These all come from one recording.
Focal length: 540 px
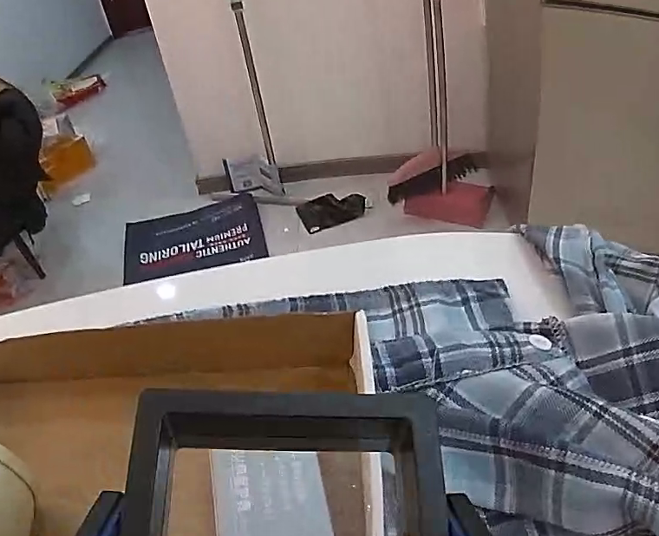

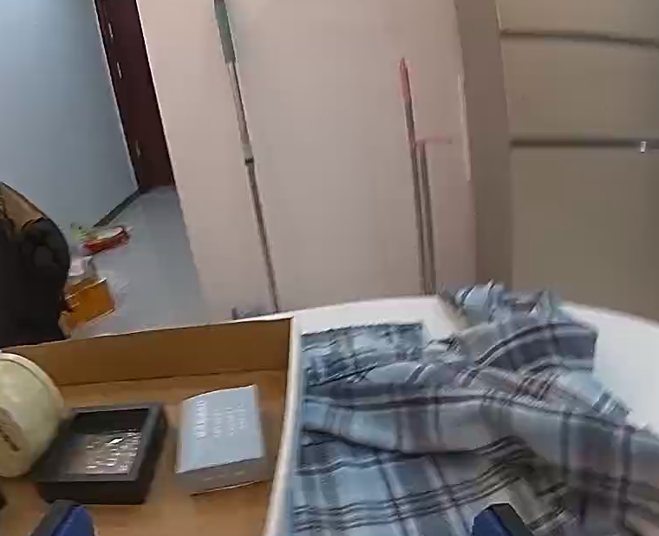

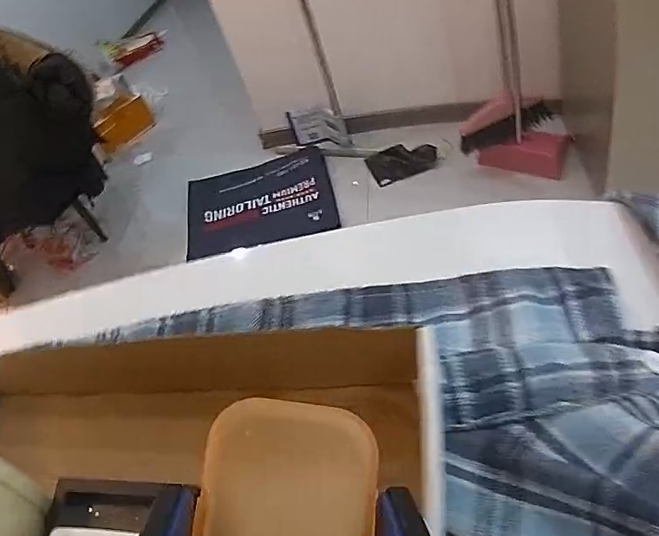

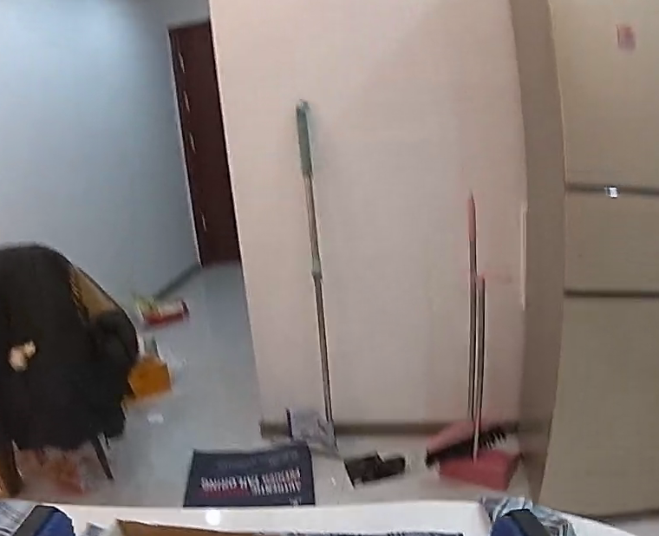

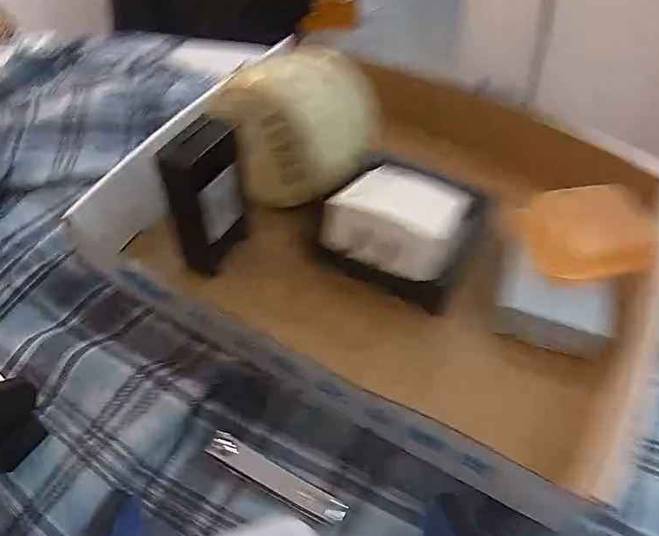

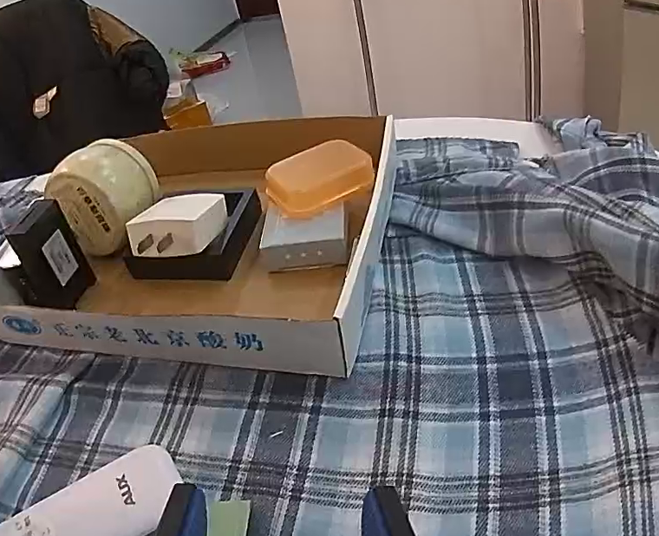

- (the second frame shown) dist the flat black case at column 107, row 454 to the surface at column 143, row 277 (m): 2.5
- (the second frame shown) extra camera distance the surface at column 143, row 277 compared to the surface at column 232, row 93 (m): 1.0
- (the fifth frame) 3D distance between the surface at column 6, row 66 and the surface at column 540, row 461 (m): 0.5
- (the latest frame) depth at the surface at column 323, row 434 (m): 0.2
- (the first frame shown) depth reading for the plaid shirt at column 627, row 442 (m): 0.2
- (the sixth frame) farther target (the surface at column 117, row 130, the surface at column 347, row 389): surface at column 117, row 130
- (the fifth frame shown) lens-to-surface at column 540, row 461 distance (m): 0.2
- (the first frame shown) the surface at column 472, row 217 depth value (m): 1.5
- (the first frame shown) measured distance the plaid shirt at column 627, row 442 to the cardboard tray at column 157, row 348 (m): 0.2
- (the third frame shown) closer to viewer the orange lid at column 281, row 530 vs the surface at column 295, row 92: orange lid at column 281, row 530
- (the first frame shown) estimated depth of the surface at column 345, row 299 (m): 0.3
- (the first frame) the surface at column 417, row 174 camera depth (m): 1.5
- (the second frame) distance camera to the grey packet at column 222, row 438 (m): 0.3
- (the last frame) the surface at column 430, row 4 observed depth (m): 1.4
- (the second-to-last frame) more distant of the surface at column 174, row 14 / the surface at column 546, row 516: surface at column 174, row 14
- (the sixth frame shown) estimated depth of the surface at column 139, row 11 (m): 2.8
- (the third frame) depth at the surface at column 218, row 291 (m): 0.3
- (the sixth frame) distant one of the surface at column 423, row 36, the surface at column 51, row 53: surface at column 423, row 36
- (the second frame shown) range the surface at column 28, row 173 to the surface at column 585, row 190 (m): 2.9
